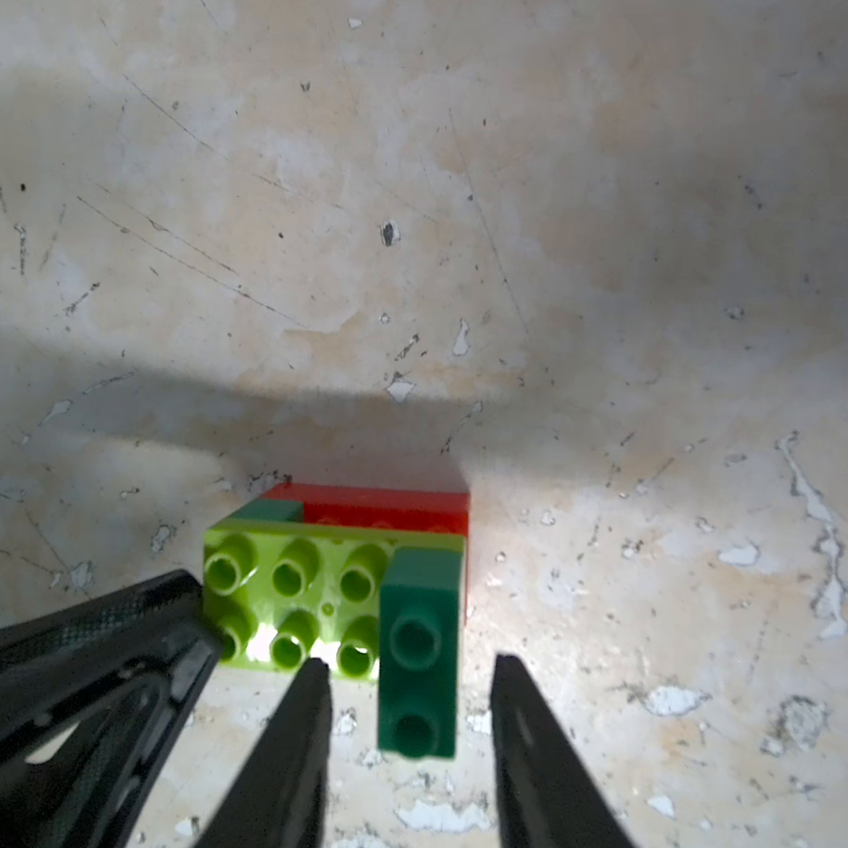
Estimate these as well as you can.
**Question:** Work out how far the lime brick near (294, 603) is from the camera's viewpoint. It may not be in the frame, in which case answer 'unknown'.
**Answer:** 121 mm.

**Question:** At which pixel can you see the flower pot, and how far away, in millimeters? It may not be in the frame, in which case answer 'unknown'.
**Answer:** unknown

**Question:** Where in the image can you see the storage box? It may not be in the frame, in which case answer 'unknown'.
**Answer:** unknown

